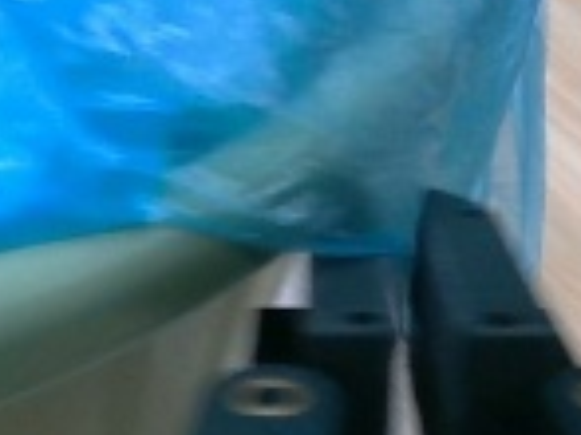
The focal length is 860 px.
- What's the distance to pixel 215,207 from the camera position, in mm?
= 90
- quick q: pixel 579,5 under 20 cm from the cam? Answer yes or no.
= No
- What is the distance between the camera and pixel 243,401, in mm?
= 73
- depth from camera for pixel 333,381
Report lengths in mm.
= 79
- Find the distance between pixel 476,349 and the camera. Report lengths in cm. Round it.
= 7
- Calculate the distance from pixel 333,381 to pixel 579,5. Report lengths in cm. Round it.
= 42
